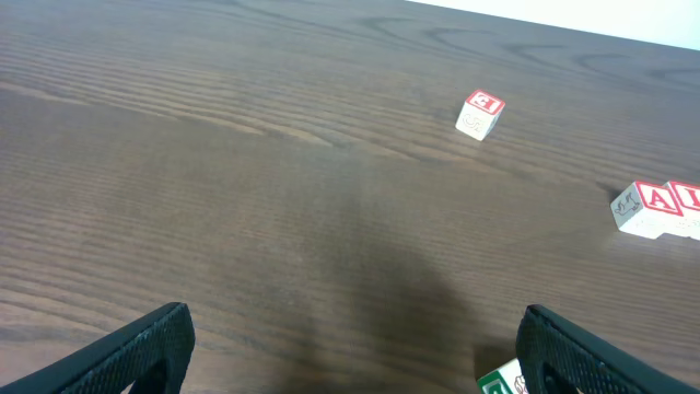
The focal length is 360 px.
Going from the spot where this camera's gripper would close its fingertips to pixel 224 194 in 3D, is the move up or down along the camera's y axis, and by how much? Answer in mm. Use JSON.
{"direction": "up", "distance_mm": 36}

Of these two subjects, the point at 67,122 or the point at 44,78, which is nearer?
the point at 67,122

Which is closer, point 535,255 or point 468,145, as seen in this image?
point 535,255

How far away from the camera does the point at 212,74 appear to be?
1.184 feet

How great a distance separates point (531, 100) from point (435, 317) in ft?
0.96

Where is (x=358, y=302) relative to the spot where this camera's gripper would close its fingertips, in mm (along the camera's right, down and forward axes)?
(4, 32, 129)

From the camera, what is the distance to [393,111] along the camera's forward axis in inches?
13.96

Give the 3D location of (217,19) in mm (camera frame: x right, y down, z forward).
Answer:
(-168, -220, 434)

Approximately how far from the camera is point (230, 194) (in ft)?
0.88

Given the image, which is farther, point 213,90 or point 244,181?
point 213,90

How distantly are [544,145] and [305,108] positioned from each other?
235 millimetres

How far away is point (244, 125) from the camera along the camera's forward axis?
0.32 metres

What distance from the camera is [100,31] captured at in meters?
0.39

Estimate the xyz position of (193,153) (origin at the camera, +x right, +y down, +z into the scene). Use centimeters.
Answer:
(-13.1, -3.6, 28.9)

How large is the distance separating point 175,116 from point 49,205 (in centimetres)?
11.8

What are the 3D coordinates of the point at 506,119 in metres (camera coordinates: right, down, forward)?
(0.159, -0.080, 0.366)

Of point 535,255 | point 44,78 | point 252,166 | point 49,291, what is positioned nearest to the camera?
point 49,291

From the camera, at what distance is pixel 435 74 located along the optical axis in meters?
0.41

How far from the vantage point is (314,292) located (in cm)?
22.5

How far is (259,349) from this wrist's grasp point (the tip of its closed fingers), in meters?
0.13

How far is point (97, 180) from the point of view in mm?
262

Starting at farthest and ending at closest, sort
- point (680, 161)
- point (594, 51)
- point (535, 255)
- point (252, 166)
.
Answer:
point (594, 51)
point (680, 161)
point (252, 166)
point (535, 255)

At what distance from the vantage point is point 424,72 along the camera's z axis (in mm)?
407

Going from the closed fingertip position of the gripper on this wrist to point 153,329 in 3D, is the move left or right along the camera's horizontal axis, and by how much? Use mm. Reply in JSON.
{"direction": "left", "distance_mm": 44}

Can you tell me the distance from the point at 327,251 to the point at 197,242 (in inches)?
3.45

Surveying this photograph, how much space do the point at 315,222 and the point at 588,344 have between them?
0.666 feet

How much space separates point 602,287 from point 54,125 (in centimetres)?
44.5
